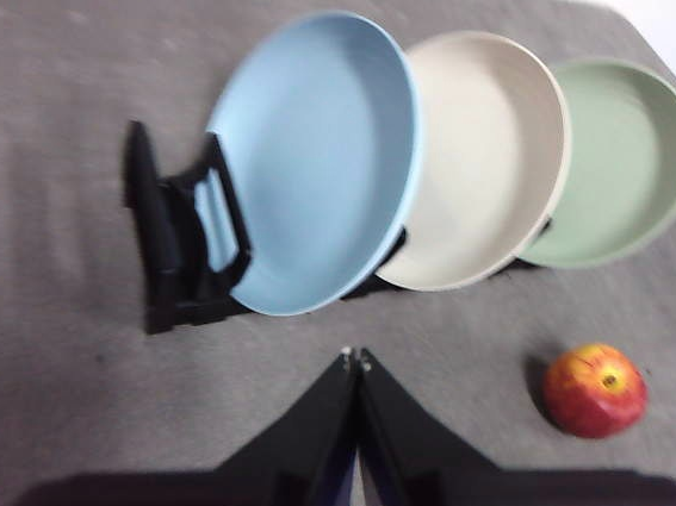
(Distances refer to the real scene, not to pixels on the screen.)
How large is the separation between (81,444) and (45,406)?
0.103ft

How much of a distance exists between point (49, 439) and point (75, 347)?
0.191 ft

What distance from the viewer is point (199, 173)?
16.33 inches

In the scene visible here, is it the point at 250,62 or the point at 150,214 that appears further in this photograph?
the point at 250,62

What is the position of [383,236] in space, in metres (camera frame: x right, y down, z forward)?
(0.026, -0.009, 0.305)

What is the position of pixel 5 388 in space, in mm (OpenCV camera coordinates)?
(-194, 80, 324)

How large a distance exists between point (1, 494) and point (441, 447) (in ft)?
1.001

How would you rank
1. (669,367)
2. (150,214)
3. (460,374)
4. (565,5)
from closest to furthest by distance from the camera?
(150,214) → (460,374) → (669,367) → (565,5)

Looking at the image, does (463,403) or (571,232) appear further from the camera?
(571,232)

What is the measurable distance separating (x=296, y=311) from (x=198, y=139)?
0.219 metres

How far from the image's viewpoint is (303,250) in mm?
374

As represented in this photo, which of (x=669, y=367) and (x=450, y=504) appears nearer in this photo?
(x=450, y=504)

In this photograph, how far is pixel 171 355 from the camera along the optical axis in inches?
14.53

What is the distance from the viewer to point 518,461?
416 millimetres

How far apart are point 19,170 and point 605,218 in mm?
483

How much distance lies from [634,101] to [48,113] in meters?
0.504

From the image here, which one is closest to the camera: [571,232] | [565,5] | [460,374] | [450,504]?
[450,504]

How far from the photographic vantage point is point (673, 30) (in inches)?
45.12

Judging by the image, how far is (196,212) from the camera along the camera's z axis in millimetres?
407

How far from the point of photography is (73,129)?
440 mm

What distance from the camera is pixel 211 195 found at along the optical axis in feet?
1.382

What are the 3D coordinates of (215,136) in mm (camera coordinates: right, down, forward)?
(-87, -83, 389)

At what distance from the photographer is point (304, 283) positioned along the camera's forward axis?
1.186 feet
